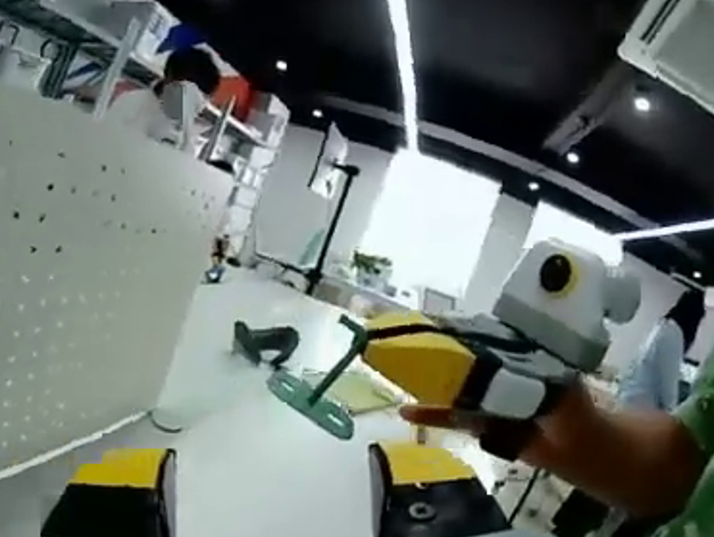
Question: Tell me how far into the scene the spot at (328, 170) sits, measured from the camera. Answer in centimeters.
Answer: In this image, the depth of the spot at (328, 170) is roughly 218.3 centimeters.

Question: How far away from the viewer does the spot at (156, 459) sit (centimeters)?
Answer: The range from the camera to the spot at (156, 459) is 9.1 centimeters.

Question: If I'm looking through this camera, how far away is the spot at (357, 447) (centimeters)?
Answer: From where the picture was taken, the spot at (357, 447) is about 71.2 centimeters away.

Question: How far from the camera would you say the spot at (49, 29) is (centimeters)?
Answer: The spot at (49, 29) has a depth from the camera of 177.4 centimeters.

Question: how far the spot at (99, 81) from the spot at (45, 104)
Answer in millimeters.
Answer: The actual distance between the spot at (99, 81) and the spot at (45, 104) is close to 2697 millimeters.

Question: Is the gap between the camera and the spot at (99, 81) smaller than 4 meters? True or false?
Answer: true

